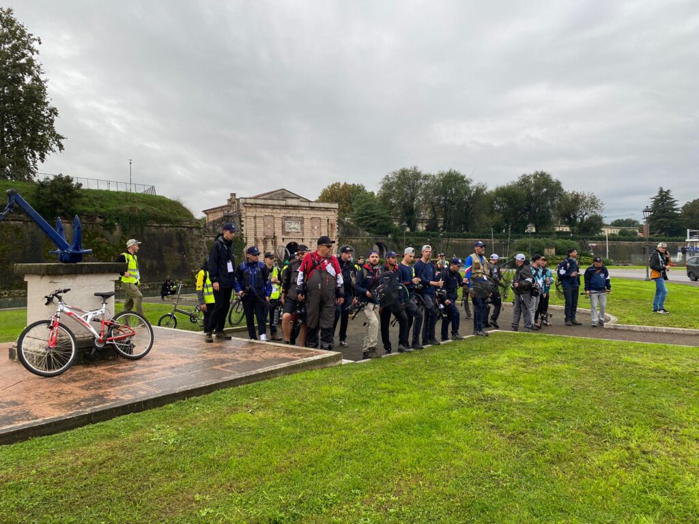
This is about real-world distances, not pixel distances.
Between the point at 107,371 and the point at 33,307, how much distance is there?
1.54 m

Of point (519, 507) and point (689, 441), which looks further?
point (689, 441)

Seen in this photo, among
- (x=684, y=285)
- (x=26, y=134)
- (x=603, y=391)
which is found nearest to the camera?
(x=603, y=391)

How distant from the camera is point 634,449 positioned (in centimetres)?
363

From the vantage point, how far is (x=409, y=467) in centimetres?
331

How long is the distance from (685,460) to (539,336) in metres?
6.04

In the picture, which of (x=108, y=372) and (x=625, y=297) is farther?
(x=625, y=297)

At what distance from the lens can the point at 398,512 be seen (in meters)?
2.75

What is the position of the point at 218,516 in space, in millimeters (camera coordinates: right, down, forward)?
(-797, 1546, 2684)

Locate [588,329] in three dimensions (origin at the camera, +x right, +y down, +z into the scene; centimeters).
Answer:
(585, 165, 1084)

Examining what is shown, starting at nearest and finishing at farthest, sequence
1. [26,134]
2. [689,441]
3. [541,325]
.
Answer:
[689,441] → [541,325] → [26,134]

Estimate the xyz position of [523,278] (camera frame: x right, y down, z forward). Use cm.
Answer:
(415, 38, 1053)

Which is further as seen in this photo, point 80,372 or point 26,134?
point 26,134

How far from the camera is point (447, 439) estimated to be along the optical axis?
3789mm

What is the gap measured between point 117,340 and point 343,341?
4.26 meters

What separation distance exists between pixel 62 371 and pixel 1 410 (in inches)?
49.7

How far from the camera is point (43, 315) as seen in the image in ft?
20.0

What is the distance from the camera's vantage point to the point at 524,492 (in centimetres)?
299

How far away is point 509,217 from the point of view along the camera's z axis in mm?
79438

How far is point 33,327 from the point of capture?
5453mm

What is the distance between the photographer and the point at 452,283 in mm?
9516

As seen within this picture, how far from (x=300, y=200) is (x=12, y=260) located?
32.7 meters

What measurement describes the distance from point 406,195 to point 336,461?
237ft
